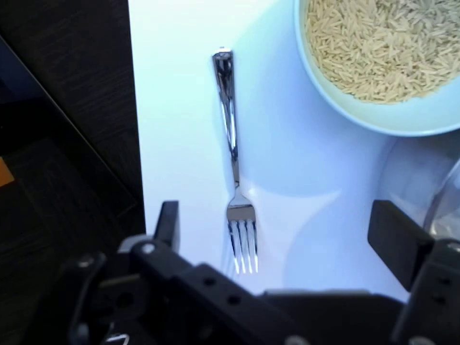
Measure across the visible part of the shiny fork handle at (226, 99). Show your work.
Real span ~ 11.2 cm
Edges: (221, 48), (236, 187)
Span in pixels = sqrt((236 - 221)**2 + (187 - 48)**2) = 140 px
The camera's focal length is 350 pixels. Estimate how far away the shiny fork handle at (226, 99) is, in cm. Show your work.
Depth = focal length * real span / span in pixels = 350 * 11.2 / 140 = 28.0 cm
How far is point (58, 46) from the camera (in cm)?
89.5
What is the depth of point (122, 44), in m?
0.890
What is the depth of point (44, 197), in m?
1.005
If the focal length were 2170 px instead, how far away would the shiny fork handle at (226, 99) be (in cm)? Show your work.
Depth = focal length * real span / span in pixels = 2170 * 11.2 / 140 = 173.6 cm
